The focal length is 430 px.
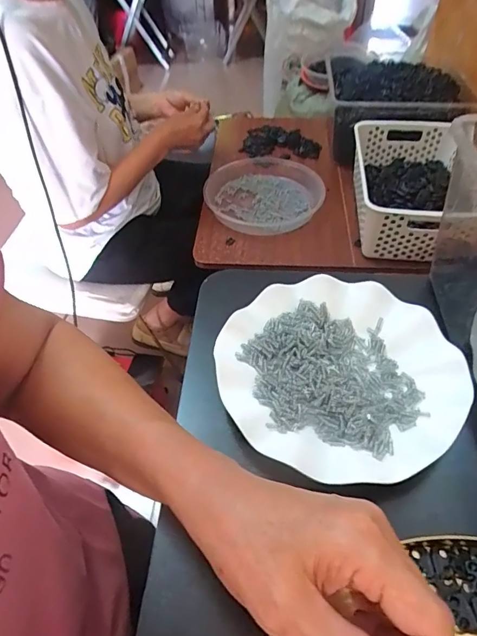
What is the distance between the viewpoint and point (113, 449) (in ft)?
0.894

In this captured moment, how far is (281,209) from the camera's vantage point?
88.3 cm

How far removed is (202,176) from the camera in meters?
1.032

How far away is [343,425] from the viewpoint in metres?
0.310

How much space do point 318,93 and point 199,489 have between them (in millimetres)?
1393

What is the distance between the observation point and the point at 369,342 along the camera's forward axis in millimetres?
368

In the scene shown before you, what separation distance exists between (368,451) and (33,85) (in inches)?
28.47

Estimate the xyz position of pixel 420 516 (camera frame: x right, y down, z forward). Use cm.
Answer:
(11.8, 12.8, 27.9)

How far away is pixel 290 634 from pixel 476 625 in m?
0.133

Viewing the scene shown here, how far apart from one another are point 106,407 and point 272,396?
0.121 meters

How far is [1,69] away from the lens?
0.677 m

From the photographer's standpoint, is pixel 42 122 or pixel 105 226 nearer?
pixel 42 122

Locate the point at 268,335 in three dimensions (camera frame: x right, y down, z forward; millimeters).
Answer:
(25, 14, 361)

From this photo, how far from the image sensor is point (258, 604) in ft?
0.597

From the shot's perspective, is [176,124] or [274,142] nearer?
[176,124]

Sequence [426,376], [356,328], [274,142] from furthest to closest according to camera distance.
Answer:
1. [274,142]
2. [356,328]
3. [426,376]

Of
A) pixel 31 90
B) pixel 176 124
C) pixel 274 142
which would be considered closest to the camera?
pixel 31 90

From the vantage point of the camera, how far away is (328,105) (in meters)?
1.304

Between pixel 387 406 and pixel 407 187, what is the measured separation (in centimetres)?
63.7

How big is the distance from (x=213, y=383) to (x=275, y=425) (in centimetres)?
8.9

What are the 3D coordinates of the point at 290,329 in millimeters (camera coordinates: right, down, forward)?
(43, 10, 358)

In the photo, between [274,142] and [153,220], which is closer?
[153,220]

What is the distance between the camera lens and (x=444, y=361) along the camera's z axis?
33.8cm
